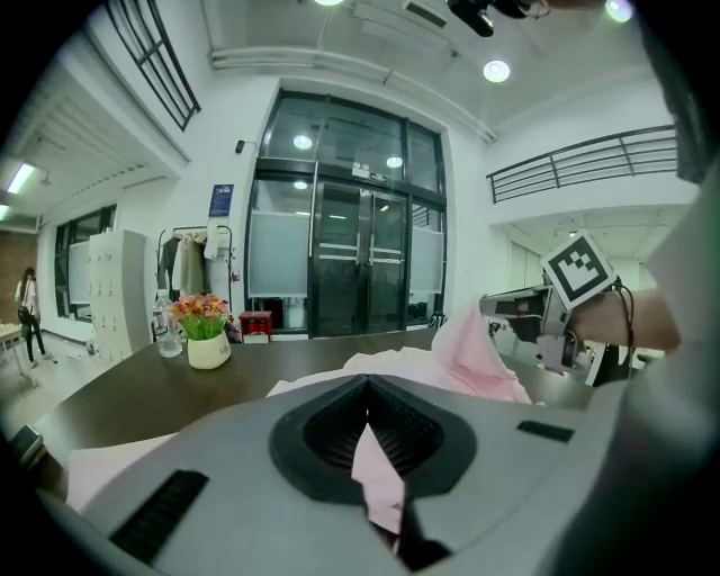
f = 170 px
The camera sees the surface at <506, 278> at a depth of 3.69 metres.
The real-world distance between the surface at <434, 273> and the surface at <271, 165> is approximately 3.42 metres.
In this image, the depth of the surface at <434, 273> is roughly 3.26 metres.
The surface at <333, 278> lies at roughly 2.57 metres from the camera.
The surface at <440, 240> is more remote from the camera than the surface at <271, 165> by 1.20 metres.
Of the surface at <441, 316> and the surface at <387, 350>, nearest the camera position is the surface at <387, 350>.
